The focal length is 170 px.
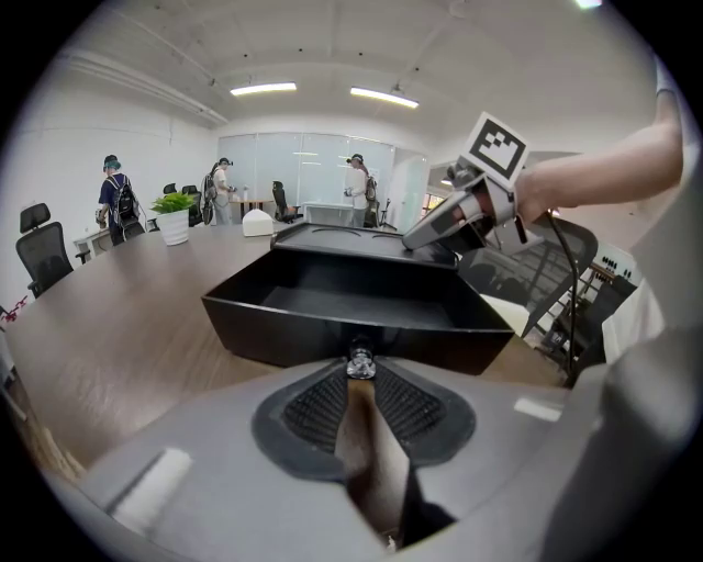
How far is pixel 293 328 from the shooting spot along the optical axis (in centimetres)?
11.4

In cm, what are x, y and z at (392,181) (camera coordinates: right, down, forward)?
(100.9, -256.0, 389.7)

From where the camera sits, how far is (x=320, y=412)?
70 mm

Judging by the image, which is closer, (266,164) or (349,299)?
(349,299)

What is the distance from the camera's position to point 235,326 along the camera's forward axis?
0.117 metres

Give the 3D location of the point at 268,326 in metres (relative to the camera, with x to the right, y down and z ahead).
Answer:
(-0.065, 0.036, 0.115)

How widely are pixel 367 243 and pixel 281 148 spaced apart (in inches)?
173.83

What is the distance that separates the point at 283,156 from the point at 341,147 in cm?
133.3

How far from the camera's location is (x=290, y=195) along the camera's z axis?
139.52 inches

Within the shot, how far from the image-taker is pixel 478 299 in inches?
5.88

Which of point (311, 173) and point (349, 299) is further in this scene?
point (311, 173)

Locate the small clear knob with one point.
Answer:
(359, 361)

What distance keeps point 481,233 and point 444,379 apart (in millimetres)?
226

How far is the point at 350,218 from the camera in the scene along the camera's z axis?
11.710ft

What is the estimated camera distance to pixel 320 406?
2.77 inches

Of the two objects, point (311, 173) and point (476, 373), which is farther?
point (311, 173)

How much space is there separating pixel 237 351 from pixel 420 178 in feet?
15.771

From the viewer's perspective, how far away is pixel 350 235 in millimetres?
268
